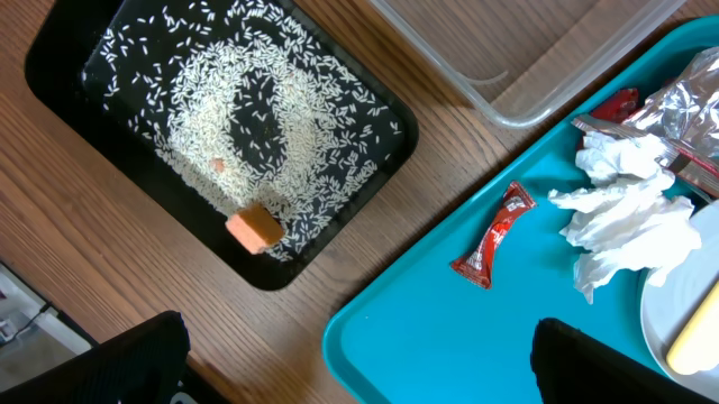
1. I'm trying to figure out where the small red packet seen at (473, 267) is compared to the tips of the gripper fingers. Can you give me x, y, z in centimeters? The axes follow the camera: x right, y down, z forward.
(9.1, 1.8, 19.6)
